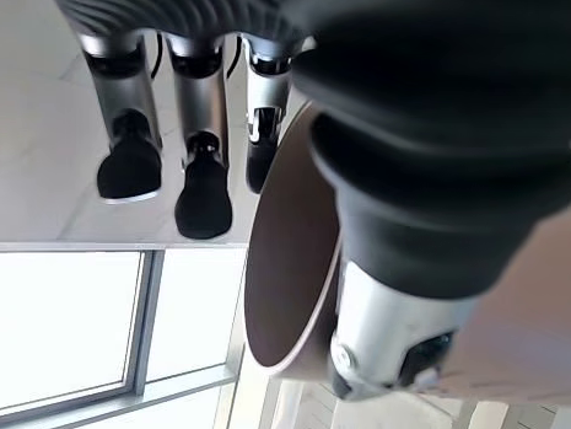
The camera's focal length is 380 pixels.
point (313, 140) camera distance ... 69 millimetres
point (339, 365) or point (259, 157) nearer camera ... point (339, 365)
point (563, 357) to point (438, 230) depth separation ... 57 millimetres
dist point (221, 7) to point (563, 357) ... 133 millimetres
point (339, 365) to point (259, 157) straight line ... 101 millimetres
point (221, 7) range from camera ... 76 millimetres
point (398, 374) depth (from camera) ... 88 millimetres
